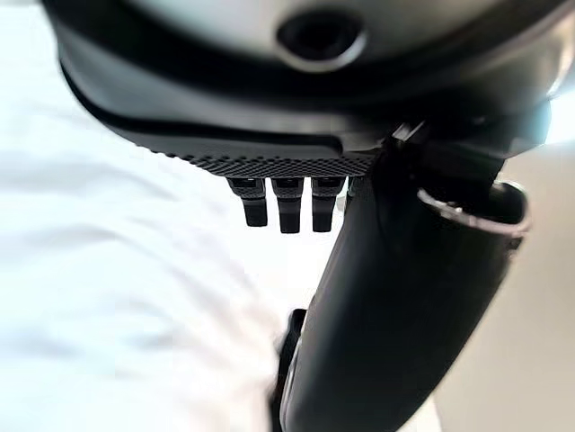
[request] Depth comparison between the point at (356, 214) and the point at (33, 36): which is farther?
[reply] The point at (33, 36)
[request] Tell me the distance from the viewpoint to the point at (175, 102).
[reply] 51 millimetres
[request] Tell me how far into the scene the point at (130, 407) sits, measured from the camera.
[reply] 130 millimetres
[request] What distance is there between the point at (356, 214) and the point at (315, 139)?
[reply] 20 millimetres
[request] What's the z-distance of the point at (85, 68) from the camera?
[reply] 47 millimetres
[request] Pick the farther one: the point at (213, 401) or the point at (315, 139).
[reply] The point at (213, 401)
